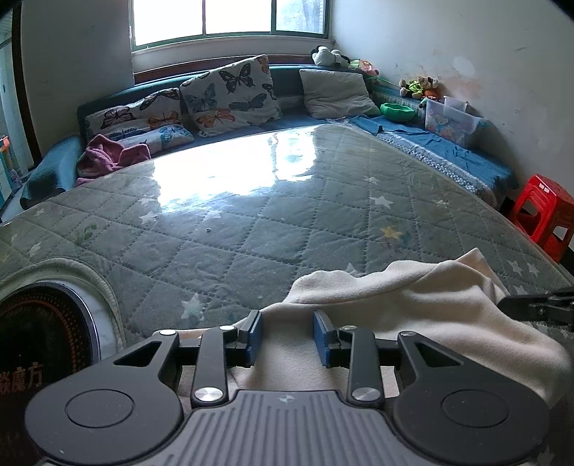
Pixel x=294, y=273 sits 21.8 cm from the camera.
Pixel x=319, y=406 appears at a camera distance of 5.7 cm.
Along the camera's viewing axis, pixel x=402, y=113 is 170.7 cm out.
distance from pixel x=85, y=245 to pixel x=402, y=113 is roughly 201.7 cm
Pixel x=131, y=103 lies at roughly 131.7 cm from the camera.
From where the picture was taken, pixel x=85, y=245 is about 23.8 cm away.
